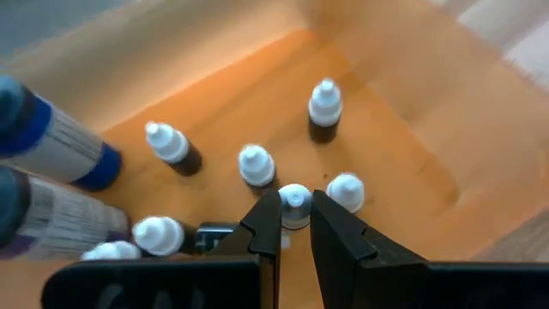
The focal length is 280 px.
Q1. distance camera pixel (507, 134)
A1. 16.6 cm

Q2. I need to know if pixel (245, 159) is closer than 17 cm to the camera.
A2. yes

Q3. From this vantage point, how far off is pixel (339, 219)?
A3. 8.0 cm

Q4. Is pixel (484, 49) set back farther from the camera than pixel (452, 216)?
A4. yes

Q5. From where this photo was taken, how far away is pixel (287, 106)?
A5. 18.5 cm

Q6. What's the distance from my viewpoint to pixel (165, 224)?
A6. 13.1 cm

